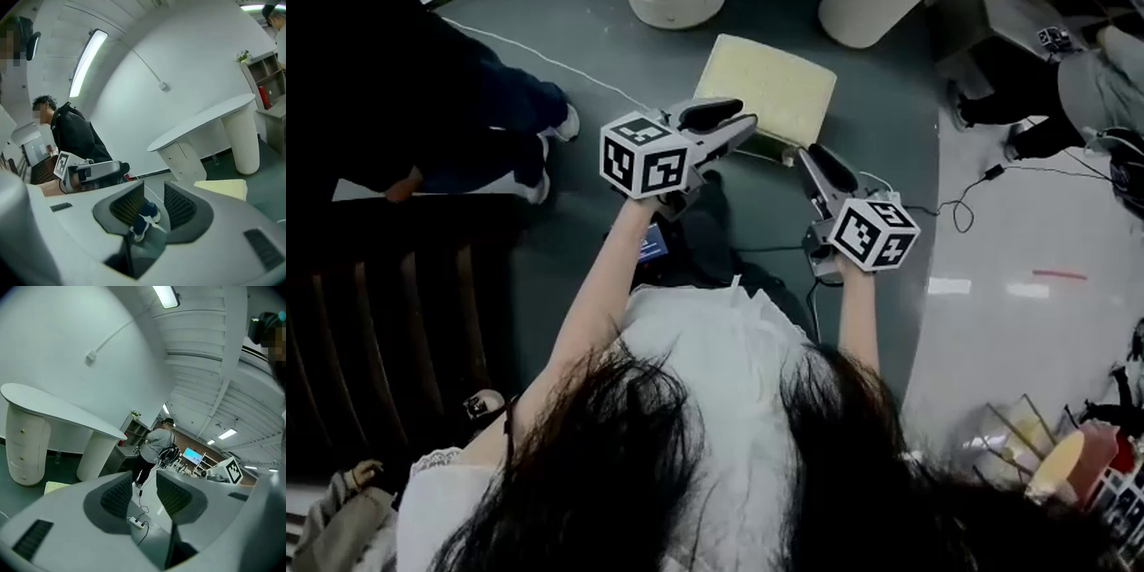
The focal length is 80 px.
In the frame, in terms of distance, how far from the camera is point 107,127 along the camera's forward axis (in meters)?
1.925

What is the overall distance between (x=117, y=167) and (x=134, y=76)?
143.7 centimetres

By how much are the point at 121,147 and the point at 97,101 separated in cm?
123.5

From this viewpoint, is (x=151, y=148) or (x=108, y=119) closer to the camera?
(x=151, y=148)

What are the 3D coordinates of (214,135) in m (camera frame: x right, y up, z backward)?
(0.943, 0.091, -0.889)

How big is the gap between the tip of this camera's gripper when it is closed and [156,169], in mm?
1659

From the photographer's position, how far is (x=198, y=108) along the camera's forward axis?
860 millimetres

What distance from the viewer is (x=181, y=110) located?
98.4cm

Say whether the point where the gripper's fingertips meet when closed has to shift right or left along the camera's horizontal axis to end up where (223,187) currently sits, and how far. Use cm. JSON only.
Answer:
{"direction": "right", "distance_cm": 44.3}

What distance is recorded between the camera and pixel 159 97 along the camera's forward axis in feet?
3.463

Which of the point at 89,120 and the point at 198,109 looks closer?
the point at 198,109

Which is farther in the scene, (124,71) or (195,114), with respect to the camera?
(124,71)

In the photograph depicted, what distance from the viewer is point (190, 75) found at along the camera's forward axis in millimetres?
745

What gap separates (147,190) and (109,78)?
7.442 ft

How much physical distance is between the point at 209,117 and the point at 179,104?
1.800 feet

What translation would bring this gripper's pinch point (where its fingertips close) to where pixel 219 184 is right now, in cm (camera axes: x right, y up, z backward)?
(44.6, -20.6, -24.7)

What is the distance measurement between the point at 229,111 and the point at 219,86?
2.022 feet

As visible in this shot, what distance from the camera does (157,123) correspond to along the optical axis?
4.056 feet

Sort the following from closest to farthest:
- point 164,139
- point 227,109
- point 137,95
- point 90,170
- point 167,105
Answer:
point 90,170 → point 227,109 → point 164,139 → point 167,105 → point 137,95

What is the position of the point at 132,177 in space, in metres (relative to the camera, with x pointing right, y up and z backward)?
(-0.317, -0.964, -2.285)

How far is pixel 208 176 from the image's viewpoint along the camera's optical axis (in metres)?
0.869

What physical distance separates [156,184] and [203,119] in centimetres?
137.3

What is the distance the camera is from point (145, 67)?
96.2cm

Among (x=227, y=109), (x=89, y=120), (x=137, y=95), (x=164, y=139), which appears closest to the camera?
(x=227, y=109)

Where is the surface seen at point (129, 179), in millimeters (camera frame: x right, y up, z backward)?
(-400, -1020, -2296)

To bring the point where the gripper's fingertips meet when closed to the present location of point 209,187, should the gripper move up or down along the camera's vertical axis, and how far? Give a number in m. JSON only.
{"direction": "down", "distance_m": 0.232}

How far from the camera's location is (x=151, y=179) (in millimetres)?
1743
